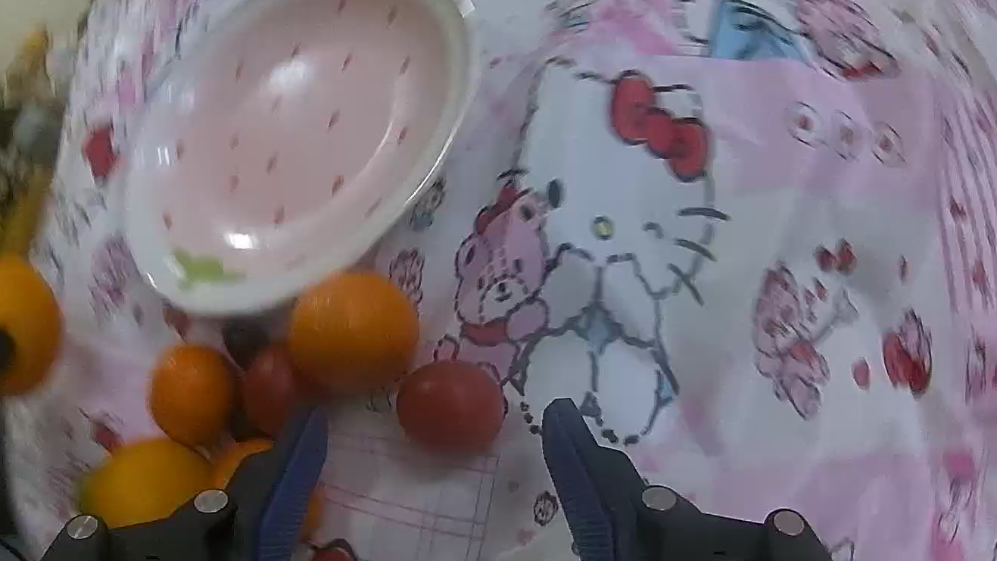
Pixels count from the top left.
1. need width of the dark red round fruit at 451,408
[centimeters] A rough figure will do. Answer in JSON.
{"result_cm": 3}
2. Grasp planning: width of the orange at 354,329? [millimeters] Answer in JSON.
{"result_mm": 43}
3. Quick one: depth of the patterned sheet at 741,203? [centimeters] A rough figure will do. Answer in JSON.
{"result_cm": 13}
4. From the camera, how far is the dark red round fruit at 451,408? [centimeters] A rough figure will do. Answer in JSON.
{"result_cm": 14}
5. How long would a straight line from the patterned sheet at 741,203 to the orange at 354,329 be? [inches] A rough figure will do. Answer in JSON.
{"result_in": 5}
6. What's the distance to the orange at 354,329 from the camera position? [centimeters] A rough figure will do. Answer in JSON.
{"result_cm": 14}
